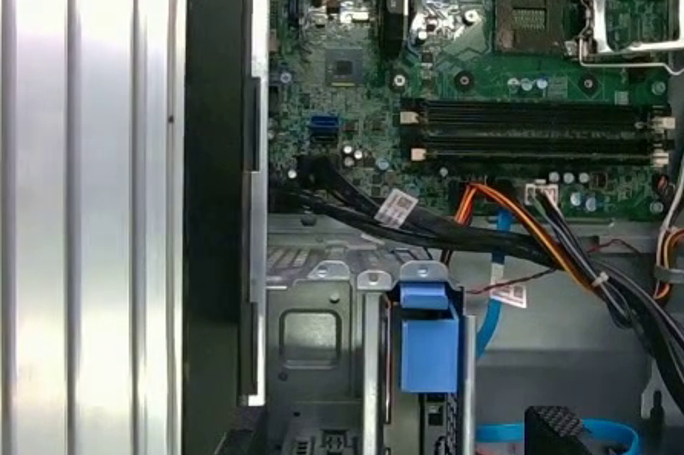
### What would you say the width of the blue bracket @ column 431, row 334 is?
2.1 cm.

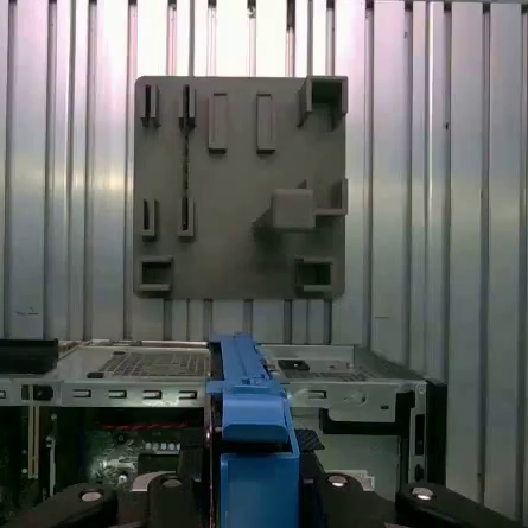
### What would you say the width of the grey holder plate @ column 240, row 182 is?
20.3 cm.

